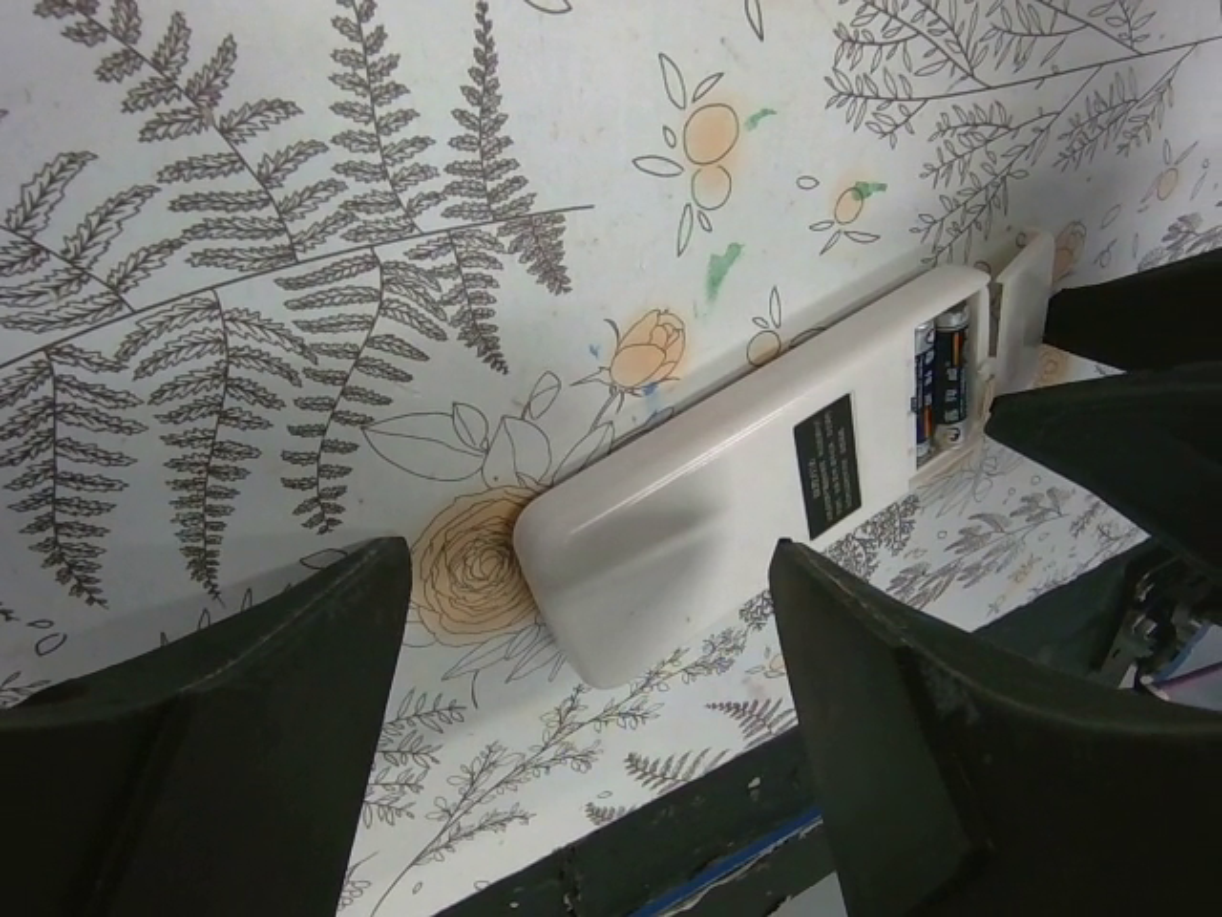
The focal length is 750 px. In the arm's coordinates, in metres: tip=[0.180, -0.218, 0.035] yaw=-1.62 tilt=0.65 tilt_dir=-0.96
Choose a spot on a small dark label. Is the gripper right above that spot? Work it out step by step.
Small dark label: at (825, 440)
Where the gripper would land: (585, 552)
Error right in the image ≈ 0.062 m
Error up in the image ≈ 0.011 m
Image right, in the arm's axes = (cos(yaw), sin(yaw)) = (cos(-1.62), sin(-1.62)) = (-0.049, -0.999)
Image up, in the arm's axes = (-sin(yaw), cos(yaw)) = (0.999, -0.049)
Move = error right × image right + error up × image up = 0.062 × (-0.049, -0.999) + 0.011 × (0.999, -0.049) = (0.008, -0.062) m
Goal = tip + move = (0.180, -0.218) + (0.008, -0.062) = (0.188, -0.280) m
Distance to move = √(0.008² + (-0.062)²) = 0.063 m
Lined up (within 0.02 m)? 0.063 ≥ 0.02, so no
